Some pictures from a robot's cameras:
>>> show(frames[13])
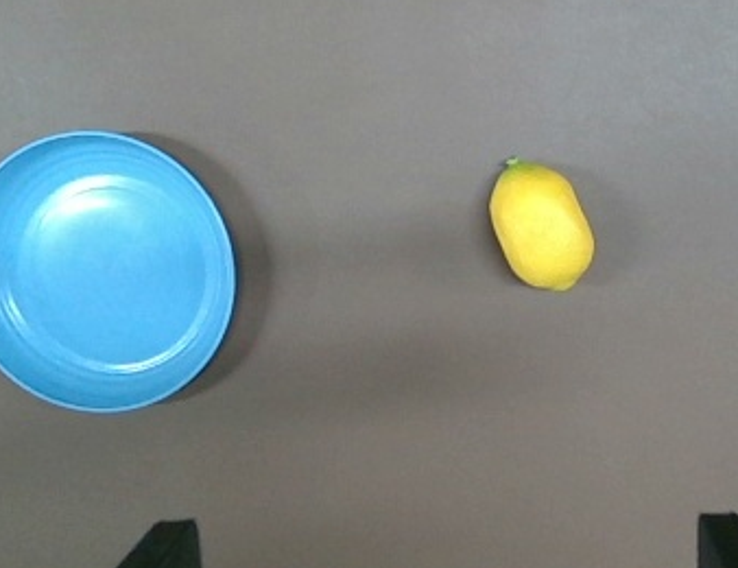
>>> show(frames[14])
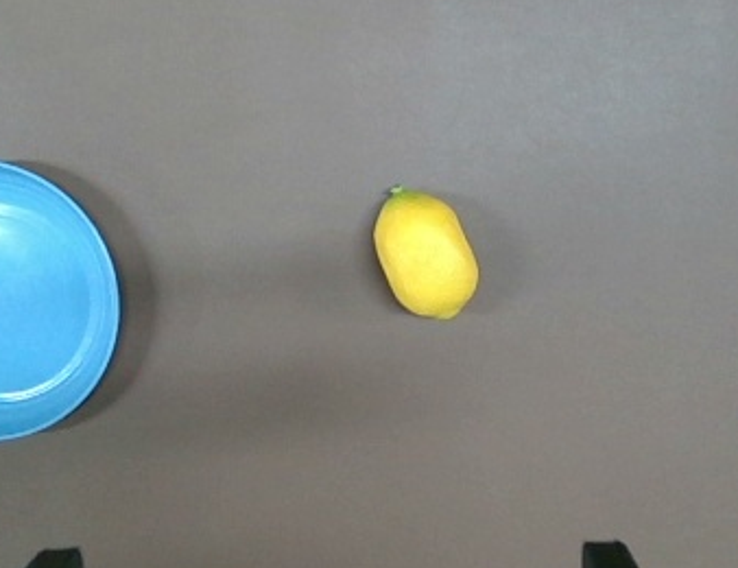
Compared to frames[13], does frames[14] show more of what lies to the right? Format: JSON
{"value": "yes"}

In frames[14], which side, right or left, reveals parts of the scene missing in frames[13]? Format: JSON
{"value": "right"}

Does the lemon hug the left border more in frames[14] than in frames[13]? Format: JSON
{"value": "yes"}

